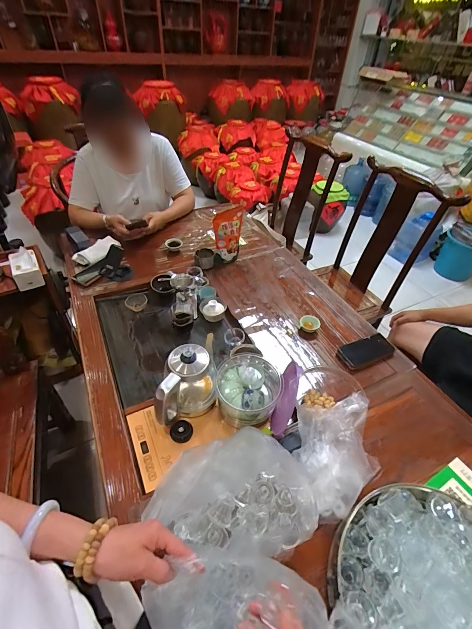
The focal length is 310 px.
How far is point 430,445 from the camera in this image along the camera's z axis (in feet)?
2.294

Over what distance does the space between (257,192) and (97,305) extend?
1860 millimetres

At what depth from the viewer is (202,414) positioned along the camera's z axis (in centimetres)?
76.9

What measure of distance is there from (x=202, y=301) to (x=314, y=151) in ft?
3.560

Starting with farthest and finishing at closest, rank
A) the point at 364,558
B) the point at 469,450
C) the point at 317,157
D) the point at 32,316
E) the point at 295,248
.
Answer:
the point at 295,248, the point at 317,157, the point at 32,316, the point at 469,450, the point at 364,558

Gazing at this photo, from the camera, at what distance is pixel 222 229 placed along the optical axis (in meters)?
1.109

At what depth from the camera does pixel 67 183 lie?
2031mm

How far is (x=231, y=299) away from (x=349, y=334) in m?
0.423

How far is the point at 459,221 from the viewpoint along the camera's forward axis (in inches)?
88.22

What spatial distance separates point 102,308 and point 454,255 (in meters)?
2.418

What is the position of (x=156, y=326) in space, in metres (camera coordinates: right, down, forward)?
(-0.252, 0.037, 0.971)

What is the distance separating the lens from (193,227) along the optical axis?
133.6 centimetres

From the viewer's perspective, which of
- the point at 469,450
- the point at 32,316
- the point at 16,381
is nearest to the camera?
the point at 469,450

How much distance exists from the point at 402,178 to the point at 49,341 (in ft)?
5.725

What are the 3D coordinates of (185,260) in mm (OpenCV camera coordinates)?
(-193, -203, 1157)

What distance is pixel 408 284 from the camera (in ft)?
7.060

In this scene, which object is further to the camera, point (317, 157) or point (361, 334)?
point (317, 157)

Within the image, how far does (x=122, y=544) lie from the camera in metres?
0.331

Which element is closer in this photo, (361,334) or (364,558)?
(364,558)

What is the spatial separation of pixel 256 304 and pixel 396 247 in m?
1.893

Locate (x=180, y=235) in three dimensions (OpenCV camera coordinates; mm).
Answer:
(-241, -341, 1323)

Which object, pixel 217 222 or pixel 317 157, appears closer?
pixel 217 222

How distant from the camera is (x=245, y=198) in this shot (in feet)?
8.222
